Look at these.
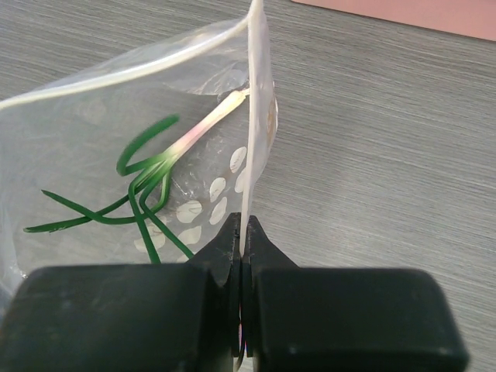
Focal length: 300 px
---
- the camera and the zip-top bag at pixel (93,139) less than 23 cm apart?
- nope
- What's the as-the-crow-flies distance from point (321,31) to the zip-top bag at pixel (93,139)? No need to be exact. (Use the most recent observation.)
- 29 cm
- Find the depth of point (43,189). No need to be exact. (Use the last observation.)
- 36 cm
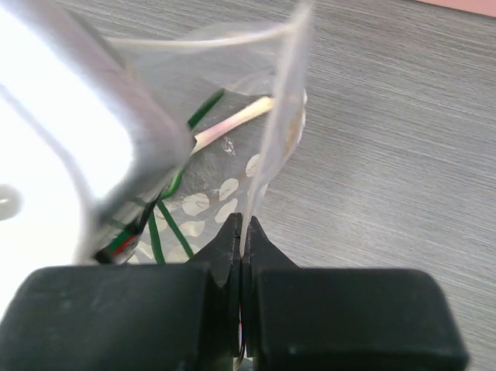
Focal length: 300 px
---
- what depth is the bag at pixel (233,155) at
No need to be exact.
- 33 cm
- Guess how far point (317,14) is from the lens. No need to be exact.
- 31 cm
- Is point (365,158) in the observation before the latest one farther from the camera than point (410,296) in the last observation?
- yep
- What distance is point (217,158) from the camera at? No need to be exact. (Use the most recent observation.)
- 34 cm
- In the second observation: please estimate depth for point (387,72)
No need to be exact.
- 31 cm
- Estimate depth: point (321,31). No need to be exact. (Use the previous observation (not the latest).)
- 33 cm
